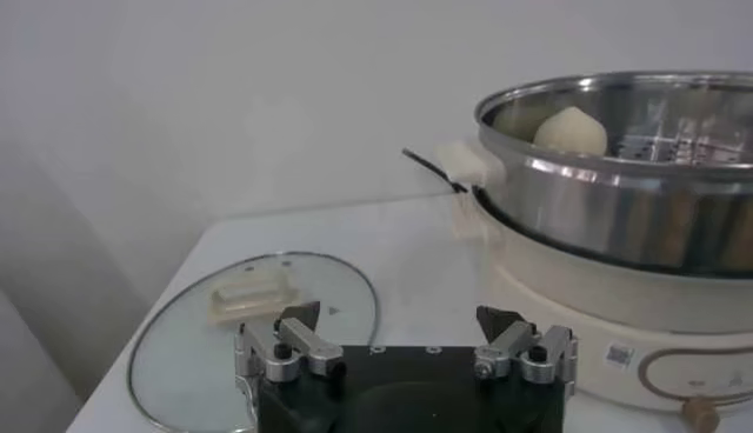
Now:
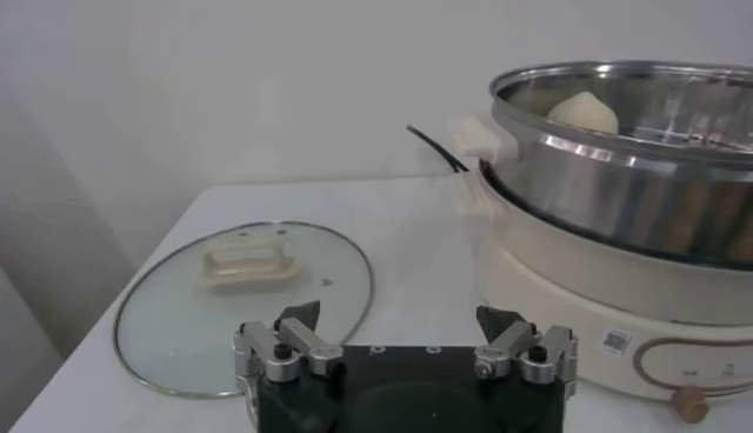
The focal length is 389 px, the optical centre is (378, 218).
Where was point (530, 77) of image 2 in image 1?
[514, 97]
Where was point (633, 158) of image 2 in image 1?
[617, 177]
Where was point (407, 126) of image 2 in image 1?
[402, 150]
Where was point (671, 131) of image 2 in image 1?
[660, 136]
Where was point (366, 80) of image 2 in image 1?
[359, 108]
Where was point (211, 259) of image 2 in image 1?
[218, 296]
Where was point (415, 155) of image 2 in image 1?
[413, 176]
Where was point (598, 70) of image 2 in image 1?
[580, 84]
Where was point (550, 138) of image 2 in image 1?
[535, 161]
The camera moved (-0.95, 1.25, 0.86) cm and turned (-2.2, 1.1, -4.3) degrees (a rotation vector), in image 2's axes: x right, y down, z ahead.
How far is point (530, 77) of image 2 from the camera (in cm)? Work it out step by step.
Same point in image 1: (514, 97)
Lens distortion: small
With the camera's turn undone = (514, 97) rotated by (2.2, -1.1, 4.3) degrees = (517, 92)
Disparity in y = 92 - 77 = 15 px
Pixels from centre = 92 - 218 = -126 px
Depth = (focal length · move down - pixels from centre · move ahead) / disparity = (389 · 1.25 - (-126) · 0.86) / 15 = (486.25 - (-108.36)) / 15 = 594.61 / 15 = 39.6 cm
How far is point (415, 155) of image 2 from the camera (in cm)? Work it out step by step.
Same point in image 1: (413, 176)
Lens distortion: small
With the camera's turn undone = (413, 176) rotated by (2.2, -1.1, 4.3) degrees = (409, 163)
Disparity in y = 163 - 155 = 8 px, too small to triangulate
Depth by eye ≈ 63.9 cm
